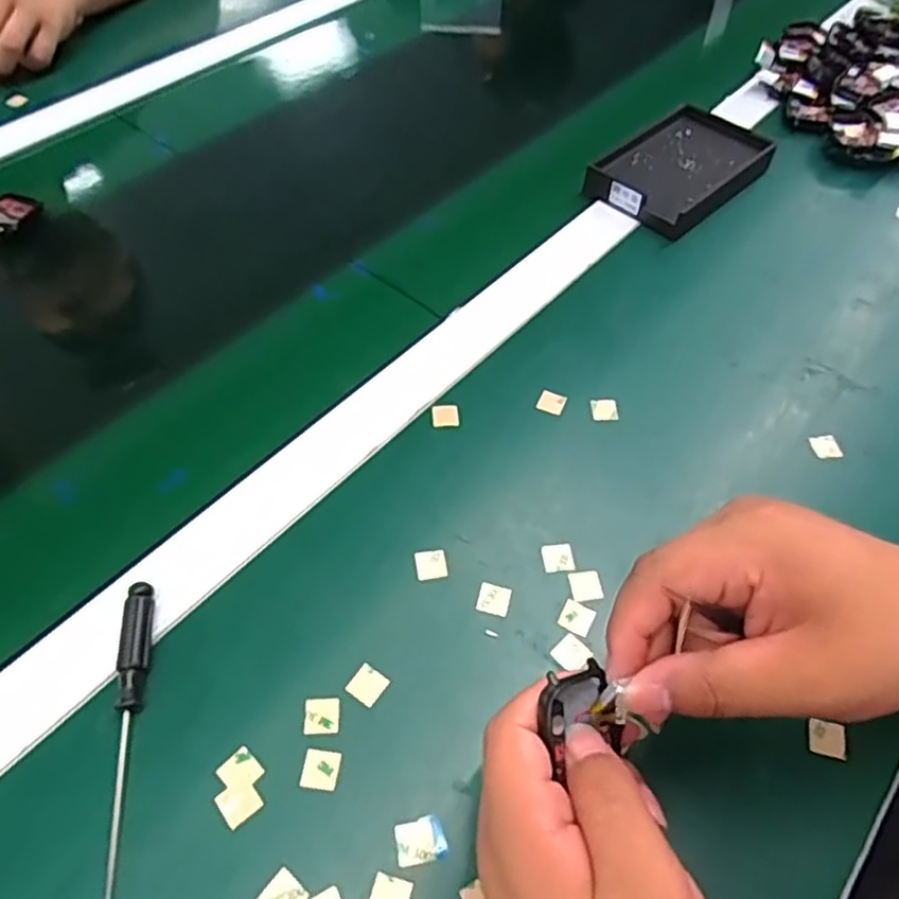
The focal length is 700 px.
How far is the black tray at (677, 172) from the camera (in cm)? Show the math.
Edge pixels: (582, 191), (773, 144)
Physical size ~ 15.8 cm
Size in the image = sqrt((773 - 582)**2 + (191 - 144)**2) = 197 px
Distance from the camera = focal length * physical size / size in the image = 700 * 15.8 / 197 = 56.1 cm
